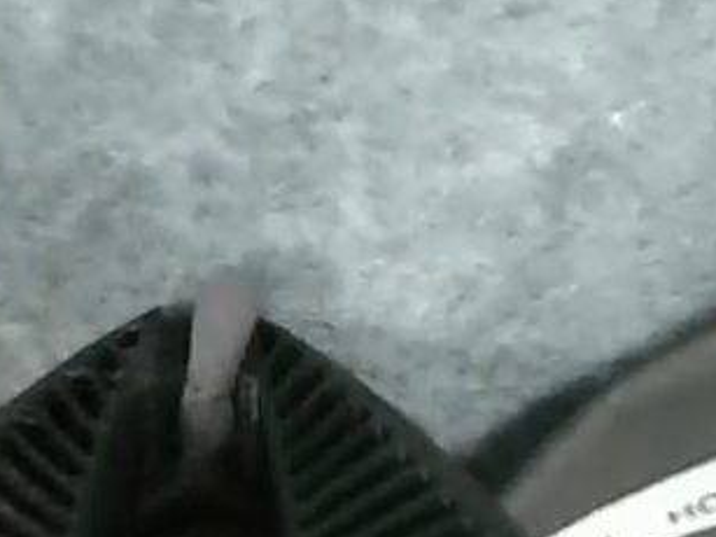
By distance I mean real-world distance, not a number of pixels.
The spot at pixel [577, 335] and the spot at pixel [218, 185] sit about 4.4 cm from each other.
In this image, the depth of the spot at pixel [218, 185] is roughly 11.1 cm.
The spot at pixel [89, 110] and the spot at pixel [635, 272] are 6.1 cm apart.
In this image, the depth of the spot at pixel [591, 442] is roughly 12.1 cm.
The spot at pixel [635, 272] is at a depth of 11.9 cm.
